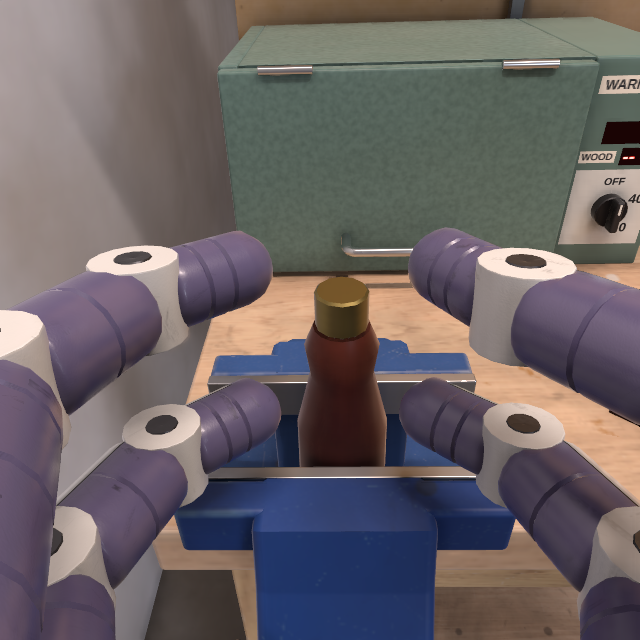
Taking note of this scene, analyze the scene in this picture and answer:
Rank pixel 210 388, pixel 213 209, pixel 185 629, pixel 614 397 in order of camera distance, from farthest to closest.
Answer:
pixel 213 209, pixel 185 629, pixel 210 388, pixel 614 397

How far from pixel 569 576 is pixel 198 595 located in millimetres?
1251

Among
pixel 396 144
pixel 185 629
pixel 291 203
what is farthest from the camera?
pixel 185 629

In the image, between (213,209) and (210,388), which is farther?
(213,209)

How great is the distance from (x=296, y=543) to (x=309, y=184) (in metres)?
0.408

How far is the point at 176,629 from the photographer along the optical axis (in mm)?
1163

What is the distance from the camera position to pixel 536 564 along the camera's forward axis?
1.241 ft

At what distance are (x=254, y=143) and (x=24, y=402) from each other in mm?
476

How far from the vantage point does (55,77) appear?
31.80 inches

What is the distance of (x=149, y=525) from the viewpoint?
0.159 meters

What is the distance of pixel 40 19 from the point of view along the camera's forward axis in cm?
76.8

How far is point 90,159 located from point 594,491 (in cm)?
95.2

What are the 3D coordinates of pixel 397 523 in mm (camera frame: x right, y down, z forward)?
(31, 82, 220)

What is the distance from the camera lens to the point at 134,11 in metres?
1.136

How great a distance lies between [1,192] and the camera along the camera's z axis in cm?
67.3

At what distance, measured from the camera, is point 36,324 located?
0.385 ft

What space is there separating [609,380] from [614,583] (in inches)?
1.93

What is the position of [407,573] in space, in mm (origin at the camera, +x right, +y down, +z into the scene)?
(36, 103, 224)

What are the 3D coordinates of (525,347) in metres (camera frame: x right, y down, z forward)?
(0.052, 0.007, 0.139)

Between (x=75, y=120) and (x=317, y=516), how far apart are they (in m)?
0.851

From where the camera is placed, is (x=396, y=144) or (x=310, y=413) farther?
(x=396, y=144)

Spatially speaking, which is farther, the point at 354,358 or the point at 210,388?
the point at 210,388

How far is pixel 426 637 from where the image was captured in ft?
0.754
